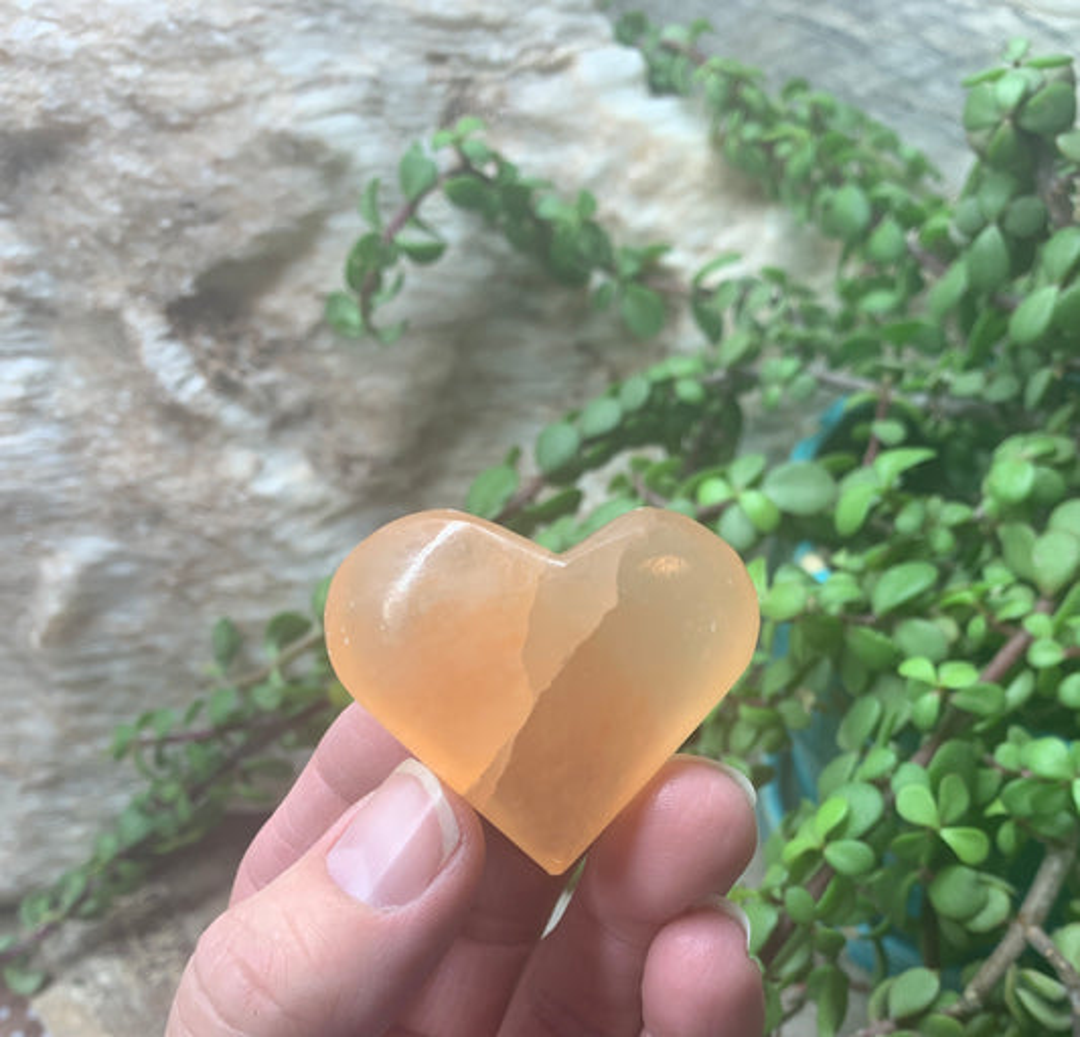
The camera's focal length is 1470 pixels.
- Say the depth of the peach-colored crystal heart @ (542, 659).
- ~17.2cm
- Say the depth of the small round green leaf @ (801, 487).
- ~23.5cm
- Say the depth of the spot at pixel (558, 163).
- ~31.1cm
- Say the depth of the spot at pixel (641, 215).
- ~31.8cm
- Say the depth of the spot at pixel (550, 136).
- ~31.1cm
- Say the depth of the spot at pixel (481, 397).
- ~31.1cm
